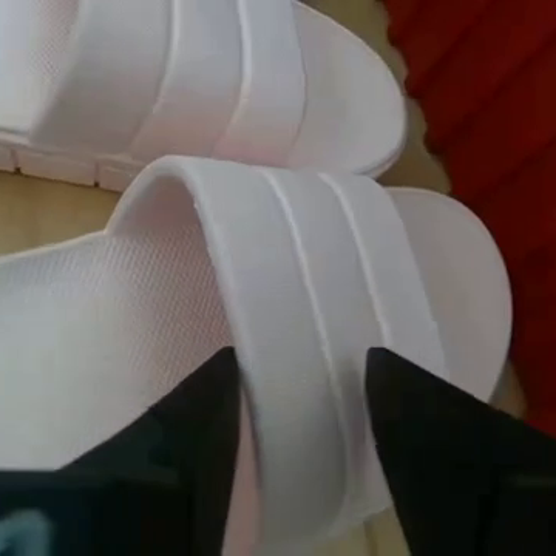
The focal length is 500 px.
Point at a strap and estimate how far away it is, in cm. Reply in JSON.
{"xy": [181, 84], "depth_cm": 13.8}
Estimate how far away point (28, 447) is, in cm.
13.3
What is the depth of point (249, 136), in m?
0.15
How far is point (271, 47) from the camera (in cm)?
15.5
